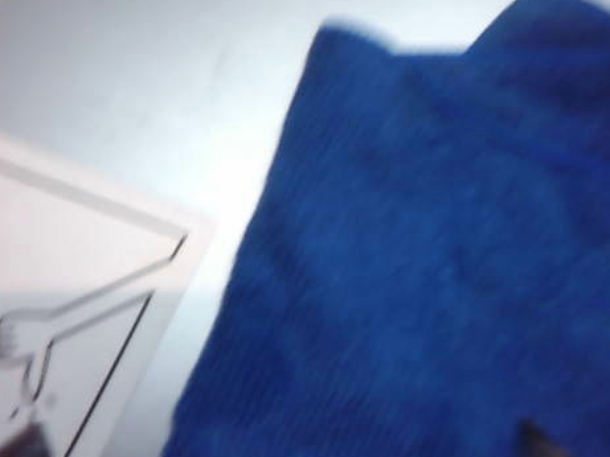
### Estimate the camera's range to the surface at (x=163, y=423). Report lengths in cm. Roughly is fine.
About 15 cm.

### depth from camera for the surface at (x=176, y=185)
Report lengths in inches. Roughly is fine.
Maybe 7 in.

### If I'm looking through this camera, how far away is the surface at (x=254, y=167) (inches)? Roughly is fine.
Depth: 7 in.

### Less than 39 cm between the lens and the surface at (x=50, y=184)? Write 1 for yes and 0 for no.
1

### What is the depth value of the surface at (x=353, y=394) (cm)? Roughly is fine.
That's 13 cm.

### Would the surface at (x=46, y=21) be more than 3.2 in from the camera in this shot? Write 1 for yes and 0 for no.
1

